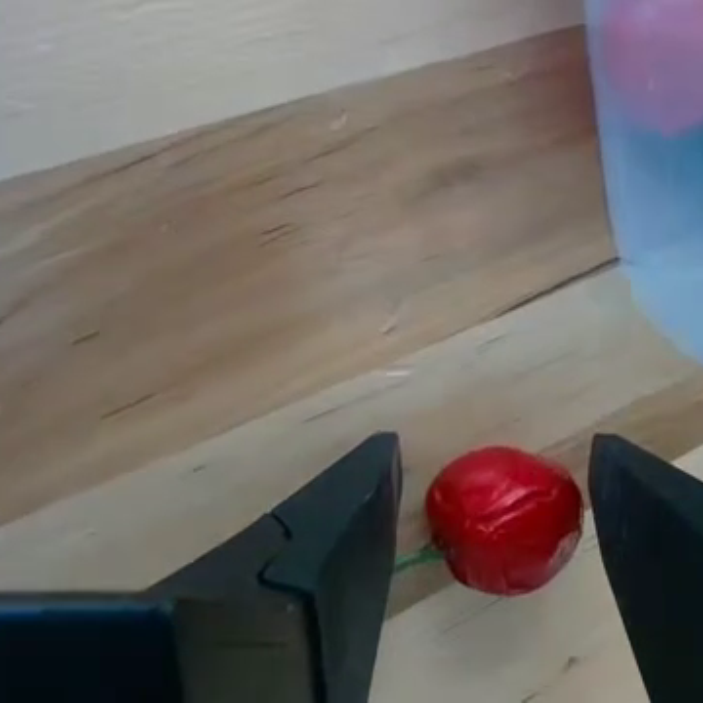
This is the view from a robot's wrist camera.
Compute the x-y correction (tool frame, no approach) needed to point the gripper at the small red berry.
That's 0.1 cm to the left and 0.4 cm down.
